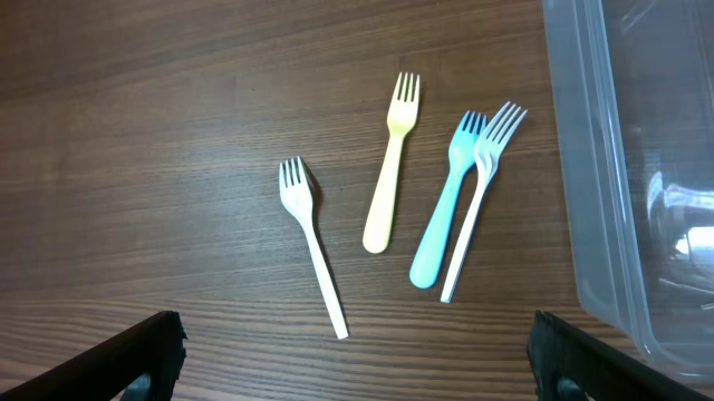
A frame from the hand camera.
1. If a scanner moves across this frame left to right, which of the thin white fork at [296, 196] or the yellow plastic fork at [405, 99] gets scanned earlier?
the thin white fork
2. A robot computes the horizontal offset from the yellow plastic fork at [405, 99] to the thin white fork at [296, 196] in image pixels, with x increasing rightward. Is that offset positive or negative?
negative
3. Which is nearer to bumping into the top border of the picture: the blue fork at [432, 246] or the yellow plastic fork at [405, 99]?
the yellow plastic fork
